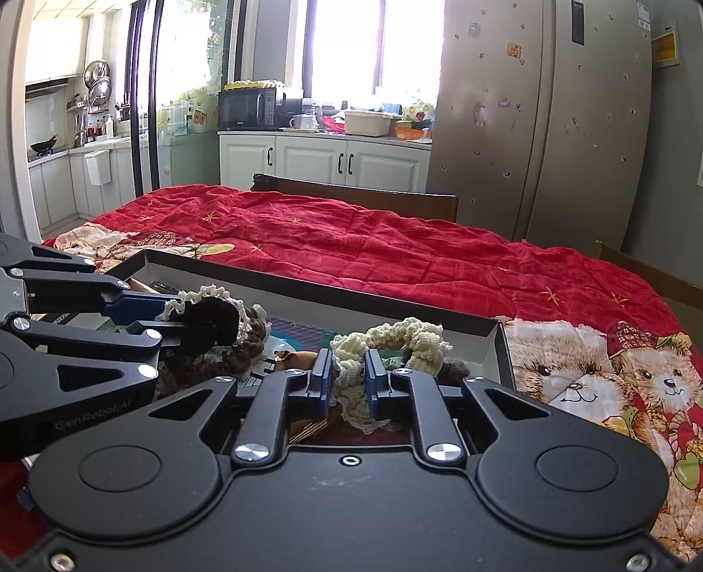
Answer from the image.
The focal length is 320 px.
<question>What's the distance to the cream scrunchie at (396,337) from the camera position?
[1] 0.112 meters
[2] 0.157 meters
[3] 0.222 meters</question>
<answer>2</answer>
<question>I'd like the distance from the camera to the red quilt at (396,255).
[1] 0.379 meters
[2] 0.259 meters</question>
<answer>1</answer>
<question>how far between the red quilt at (396,255) and the shallow box at (308,293)
[1] 0.163 meters
[2] 0.310 meters</question>
<answer>1</answer>
<question>Estimate depth: the spot at pixel (458,298).
[1] 0.055 meters
[2] 0.098 meters
[3] 0.307 meters
[4] 0.173 meters</question>
<answer>3</answer>
<question>Based on this photo, what's the distance between the spot at pixel (530,25) and the cream scrunchie at (396,337)?
[1] 0.868 meters
[2] 1.359 meters
[3] 0.555 meters</question>
<answer>2</answer>
